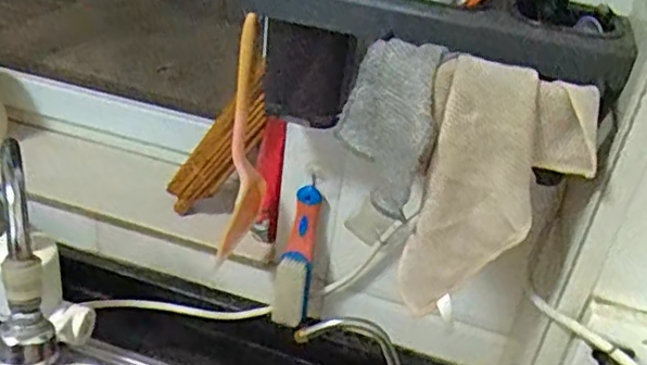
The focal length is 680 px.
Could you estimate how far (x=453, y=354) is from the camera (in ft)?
2.546

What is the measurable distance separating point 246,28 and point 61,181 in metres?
0.530

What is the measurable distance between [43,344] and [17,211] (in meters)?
0.112

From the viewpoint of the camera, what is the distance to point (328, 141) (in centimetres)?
68.9

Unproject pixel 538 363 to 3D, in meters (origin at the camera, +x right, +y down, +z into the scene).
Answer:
(0.179, 0.150, 0.562)

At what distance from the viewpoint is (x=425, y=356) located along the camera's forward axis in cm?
77.9

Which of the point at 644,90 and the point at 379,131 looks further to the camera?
the point at 379,131

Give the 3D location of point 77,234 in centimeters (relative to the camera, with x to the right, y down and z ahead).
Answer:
(-30.7, 6.4, 84.3)

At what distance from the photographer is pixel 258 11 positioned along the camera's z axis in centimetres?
58.4

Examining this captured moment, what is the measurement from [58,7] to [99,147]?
0.428 metres

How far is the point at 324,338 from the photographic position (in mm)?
800

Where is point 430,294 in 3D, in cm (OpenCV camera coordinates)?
(8.2, 8.6, 51.5)

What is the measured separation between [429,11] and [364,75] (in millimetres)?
88

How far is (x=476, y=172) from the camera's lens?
1.576 ft

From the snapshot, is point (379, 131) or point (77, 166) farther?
point (77, 166)

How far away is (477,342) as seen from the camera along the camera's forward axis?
2.524 ft

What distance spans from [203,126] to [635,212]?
58.5 centimetres

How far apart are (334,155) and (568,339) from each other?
11.34 inches

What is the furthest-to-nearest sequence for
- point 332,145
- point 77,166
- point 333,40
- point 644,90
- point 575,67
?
point 77,166 → point 332,145 → point 333,40 → point 575,67 → point 644,90

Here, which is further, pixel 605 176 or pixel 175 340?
pixel 175 340

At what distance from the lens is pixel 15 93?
36.13 inches

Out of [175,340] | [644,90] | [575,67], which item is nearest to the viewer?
[644,90]

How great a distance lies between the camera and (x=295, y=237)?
740 mm
